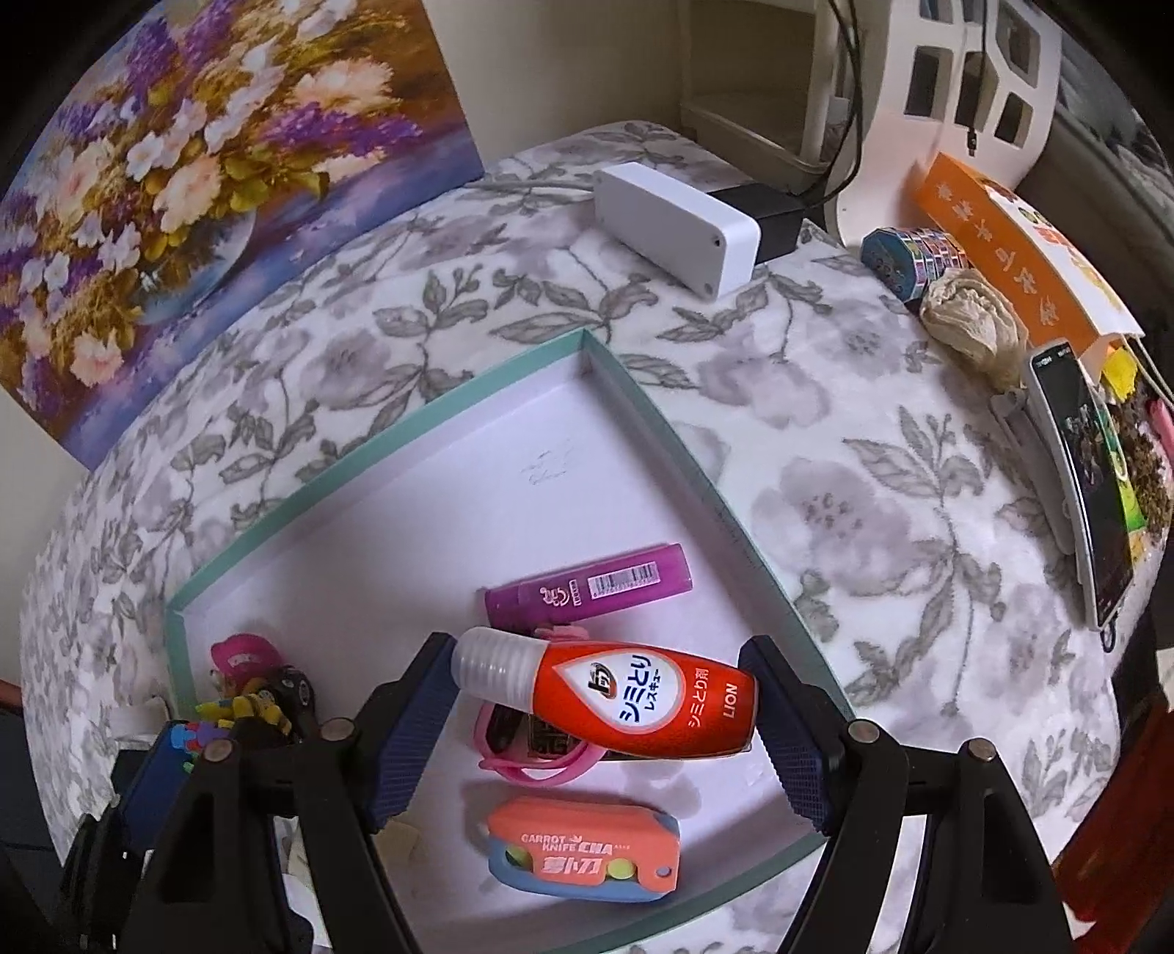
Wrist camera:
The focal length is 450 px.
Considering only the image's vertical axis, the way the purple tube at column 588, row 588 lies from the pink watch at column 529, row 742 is up.
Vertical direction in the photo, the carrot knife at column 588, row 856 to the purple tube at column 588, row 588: up.
